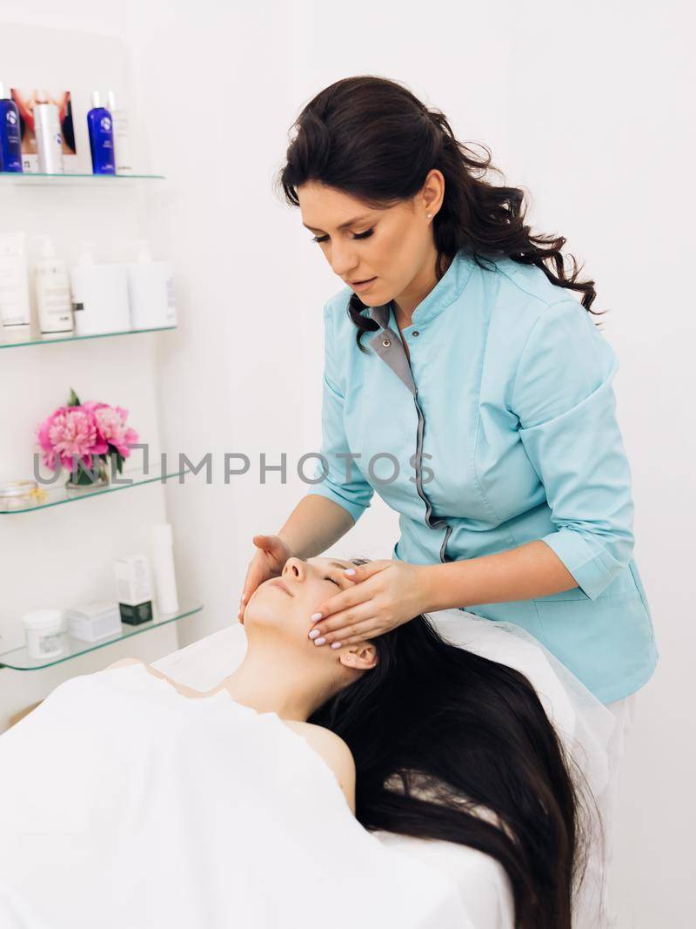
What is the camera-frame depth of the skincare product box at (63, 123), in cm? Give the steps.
Edge pixels: (38, 88), (38, 172)
Physical size across the line of sight ≈ 16.9 cm
Size in the image = 172 - 88 = 84 px
Focal length ≈ 910 px
Distance = focal length * physical size / size in the image = 910 * 16.9 / 84 = 183.1 cm
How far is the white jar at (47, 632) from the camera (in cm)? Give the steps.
Edge pixels: (44, 609), (44, 661)
Physical size across the line of sight ≈ 10.9 cm
Size in the image = 661 - 609 = 52 px
Distance = focal length * physical size / size in the image = 910 * 10.9 / 52 = 190.8 cm
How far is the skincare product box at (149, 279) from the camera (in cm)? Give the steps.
Edge pixels: (145, 241), (154, 329)
Physical size across the line of sight ≈ 19.6 cm
Size in the image = sqrt((154 - 145)^2 + (329 - 241)^2) = 88 px
Distance = focal length * physical size / size in the image = 910 * 19.6 / 88 = 202.7 cm
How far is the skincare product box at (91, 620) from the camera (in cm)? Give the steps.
Edge pixels: (67, 623), (121, 623)
Physical size across the line of sight ≈ 12.2 cm
Size in the image = 121 - 67 = 54 px
Distance = focal length * physical size / size in the image = 910 * 12.2 / 54 = 205.6 cm
